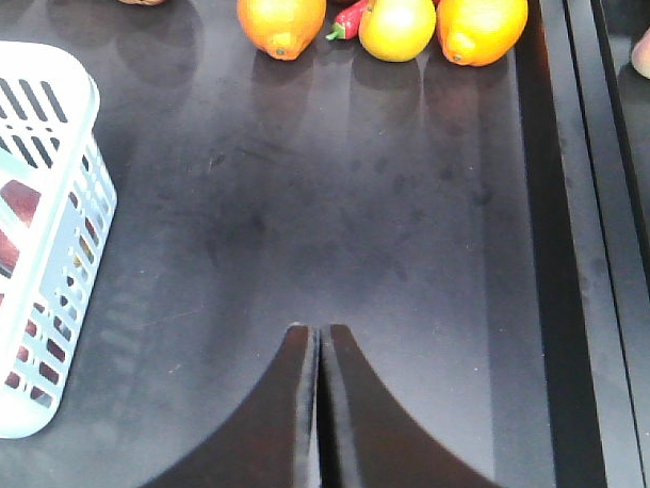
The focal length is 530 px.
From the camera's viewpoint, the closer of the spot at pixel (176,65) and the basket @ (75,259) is the basket @ (75,259).
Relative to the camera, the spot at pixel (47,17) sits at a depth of 60 cm.
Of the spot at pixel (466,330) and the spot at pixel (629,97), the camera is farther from the spot at pixel (629,97).
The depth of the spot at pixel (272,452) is 7 cm.
